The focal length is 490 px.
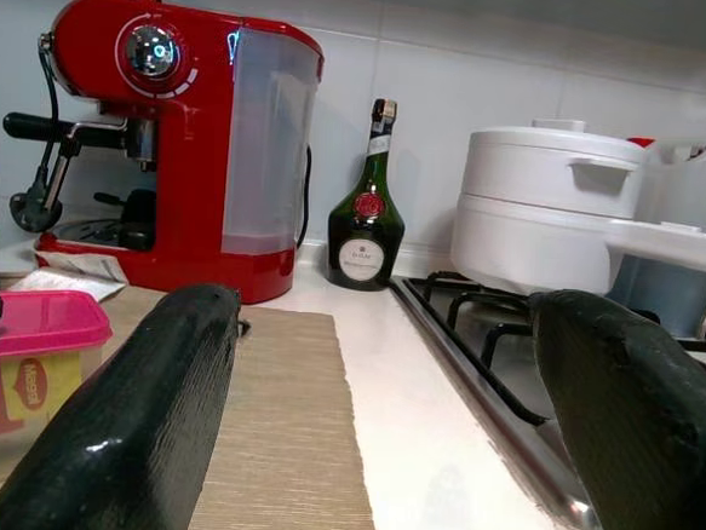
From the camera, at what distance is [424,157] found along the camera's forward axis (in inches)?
27.84

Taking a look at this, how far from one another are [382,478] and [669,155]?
0.58 m

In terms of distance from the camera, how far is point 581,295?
90 millimetres

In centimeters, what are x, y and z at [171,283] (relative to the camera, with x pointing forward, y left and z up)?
(48.3, 18.0, -1.9)

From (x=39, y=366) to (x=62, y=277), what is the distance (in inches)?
11.56

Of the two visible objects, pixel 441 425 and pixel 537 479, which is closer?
pixel 537 479

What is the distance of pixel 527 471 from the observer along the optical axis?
273mm

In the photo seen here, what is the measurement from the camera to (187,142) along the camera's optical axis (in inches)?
18.21

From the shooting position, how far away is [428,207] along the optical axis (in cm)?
72.3

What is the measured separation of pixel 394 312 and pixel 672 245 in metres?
0.28

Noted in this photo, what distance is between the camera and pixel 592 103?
74.1 cm

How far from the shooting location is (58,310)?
22.9cm

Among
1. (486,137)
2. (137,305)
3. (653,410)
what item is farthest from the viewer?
(486,137)

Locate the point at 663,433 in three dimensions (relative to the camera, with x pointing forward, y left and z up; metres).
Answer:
(0.062, -0.039, -0.021)

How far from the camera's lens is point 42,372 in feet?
0.67

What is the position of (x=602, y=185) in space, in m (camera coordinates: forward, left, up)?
(0.484, -0.248, 0.079)

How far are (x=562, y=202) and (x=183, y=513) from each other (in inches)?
19.25

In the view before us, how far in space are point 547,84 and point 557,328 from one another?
73.5cm

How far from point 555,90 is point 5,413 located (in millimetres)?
759

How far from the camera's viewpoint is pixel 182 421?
0.217 feet

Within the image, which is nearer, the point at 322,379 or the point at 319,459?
the point at 319,459

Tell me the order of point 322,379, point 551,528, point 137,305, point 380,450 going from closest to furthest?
point 551,528 → point 380,450 → point 322,379 → point 137,305
